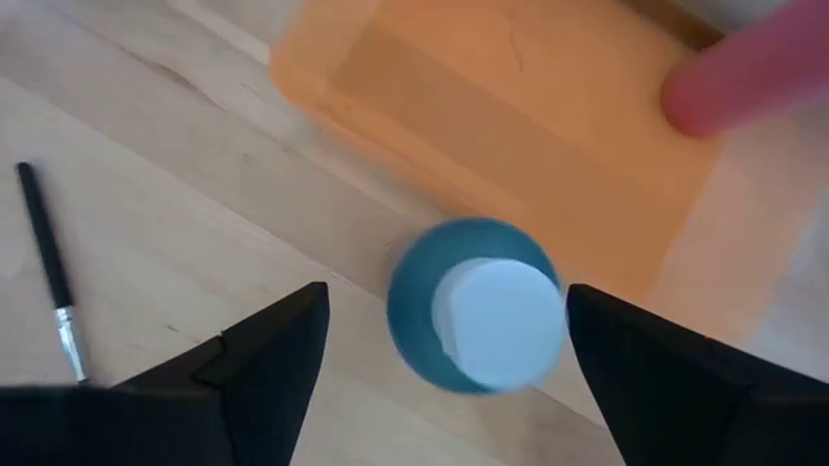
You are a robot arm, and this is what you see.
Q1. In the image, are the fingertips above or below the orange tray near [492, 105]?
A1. Below

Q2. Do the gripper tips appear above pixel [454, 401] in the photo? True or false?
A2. True

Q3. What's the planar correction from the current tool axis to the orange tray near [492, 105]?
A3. Right: 3.9 cm, up: 3.7 cm

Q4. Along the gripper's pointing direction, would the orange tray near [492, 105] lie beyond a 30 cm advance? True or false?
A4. False

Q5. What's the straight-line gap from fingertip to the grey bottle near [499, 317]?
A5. 2.3 cm

